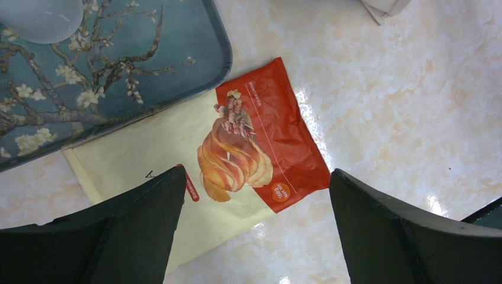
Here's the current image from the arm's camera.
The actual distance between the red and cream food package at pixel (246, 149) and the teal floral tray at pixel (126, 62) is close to 184 mm.
